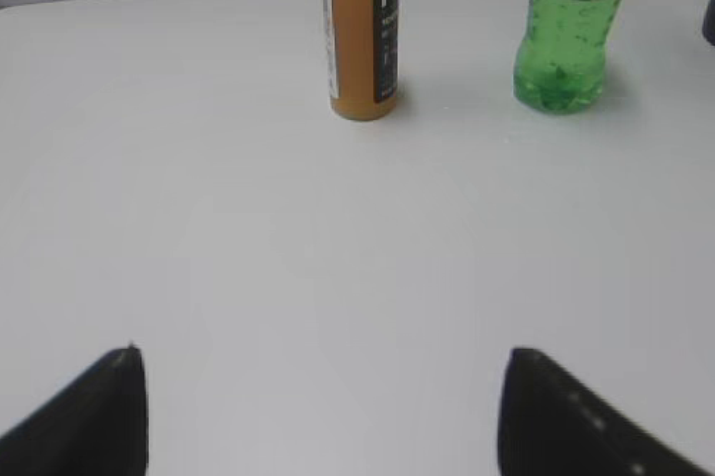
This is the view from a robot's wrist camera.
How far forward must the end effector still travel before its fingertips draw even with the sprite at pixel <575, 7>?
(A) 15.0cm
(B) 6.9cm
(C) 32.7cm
C
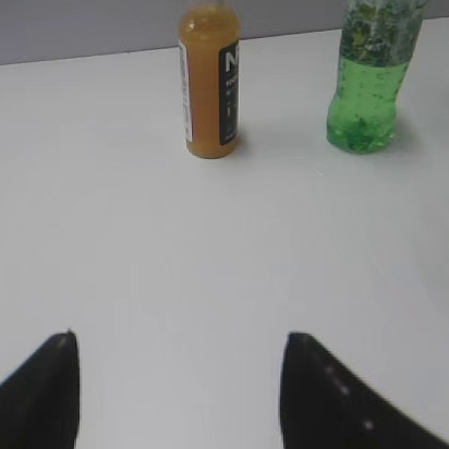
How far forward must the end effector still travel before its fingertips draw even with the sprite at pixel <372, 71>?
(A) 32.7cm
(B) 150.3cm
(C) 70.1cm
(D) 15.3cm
A
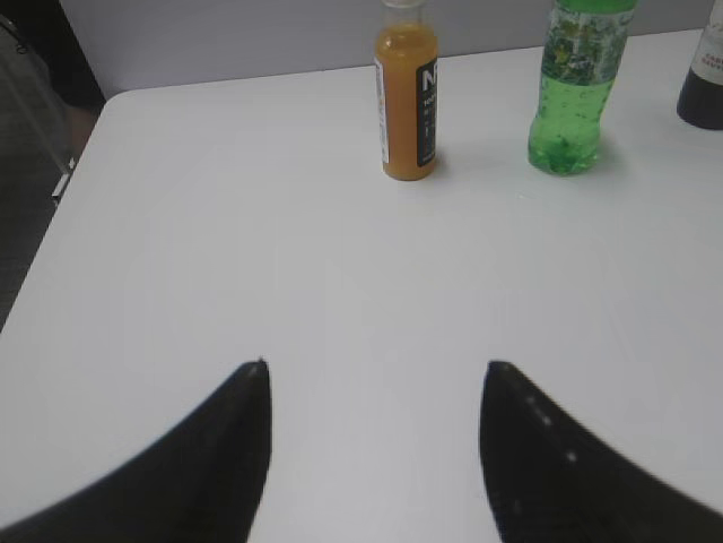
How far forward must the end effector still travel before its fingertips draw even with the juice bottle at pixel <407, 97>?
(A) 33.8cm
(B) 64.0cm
A
